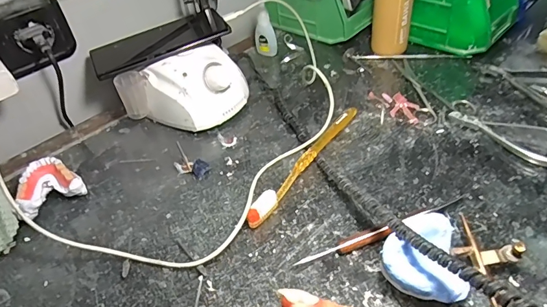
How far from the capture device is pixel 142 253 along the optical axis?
0.372 meters

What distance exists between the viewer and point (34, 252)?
1.260ft

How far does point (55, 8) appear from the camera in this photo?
468 millimetres

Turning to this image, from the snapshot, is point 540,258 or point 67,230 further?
point 67,230

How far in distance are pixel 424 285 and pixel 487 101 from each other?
0.958 ft

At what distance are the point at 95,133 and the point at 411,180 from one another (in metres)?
0.381

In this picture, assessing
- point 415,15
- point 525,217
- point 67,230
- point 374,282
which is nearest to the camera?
point 374,282

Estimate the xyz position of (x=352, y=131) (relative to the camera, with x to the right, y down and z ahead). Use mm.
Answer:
(90, -26, 471)

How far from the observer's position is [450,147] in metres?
0.434

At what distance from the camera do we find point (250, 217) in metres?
0.371

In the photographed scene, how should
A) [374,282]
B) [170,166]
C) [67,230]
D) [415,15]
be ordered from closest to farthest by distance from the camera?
[374,282] → [67,230] → [170,166] → [415,15]

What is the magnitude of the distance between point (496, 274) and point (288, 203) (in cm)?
18.5

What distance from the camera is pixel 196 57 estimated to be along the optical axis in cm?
47.3

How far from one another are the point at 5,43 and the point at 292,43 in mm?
369

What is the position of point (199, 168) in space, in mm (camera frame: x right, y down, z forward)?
(-79, 16, 444)

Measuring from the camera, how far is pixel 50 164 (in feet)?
1.411

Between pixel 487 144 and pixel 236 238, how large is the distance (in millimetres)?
280

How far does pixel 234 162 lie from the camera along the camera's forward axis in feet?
1.473

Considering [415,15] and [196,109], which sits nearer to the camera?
[196,109]

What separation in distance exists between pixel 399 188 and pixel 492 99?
190mm

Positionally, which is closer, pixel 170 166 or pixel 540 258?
pixel 540 258

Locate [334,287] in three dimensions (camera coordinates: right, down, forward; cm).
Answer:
(4.9, 10.8, 32.9)

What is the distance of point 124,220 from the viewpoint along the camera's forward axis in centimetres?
40.3
